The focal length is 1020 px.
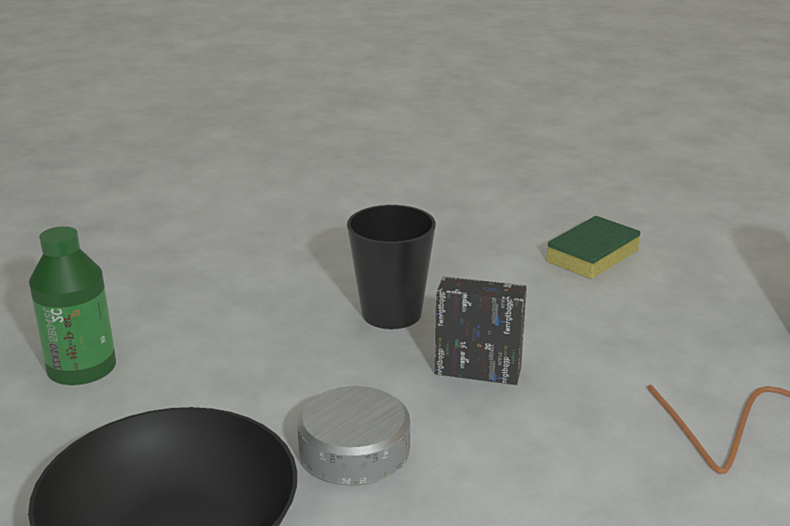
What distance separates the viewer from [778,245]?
42.98 inches

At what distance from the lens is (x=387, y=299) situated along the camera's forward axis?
0.92 metres

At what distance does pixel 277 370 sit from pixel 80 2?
1414 millimetres

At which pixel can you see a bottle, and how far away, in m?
(71, 311), 0.832 m

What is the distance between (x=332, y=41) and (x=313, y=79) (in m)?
0.21

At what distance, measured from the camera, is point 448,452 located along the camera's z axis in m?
0.78

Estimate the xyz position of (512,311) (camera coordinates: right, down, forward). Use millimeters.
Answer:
(95, 40, 830)

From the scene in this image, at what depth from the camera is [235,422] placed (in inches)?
29.72

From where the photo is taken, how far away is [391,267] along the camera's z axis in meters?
0.90

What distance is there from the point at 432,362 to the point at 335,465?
18.2 centimetres

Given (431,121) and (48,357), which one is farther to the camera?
(431,121)

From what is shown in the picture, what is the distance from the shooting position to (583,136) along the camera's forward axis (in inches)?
54.30

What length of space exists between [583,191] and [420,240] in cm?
38.2

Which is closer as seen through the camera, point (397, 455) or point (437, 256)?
point (397, 455)

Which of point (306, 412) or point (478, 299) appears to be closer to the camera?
point (306, 412)

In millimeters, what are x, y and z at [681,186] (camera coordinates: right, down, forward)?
(345, -92, 1228)

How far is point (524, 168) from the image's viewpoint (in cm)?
127.9

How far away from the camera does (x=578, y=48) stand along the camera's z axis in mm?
1748

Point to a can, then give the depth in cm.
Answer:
(354,435), 74.7 cm
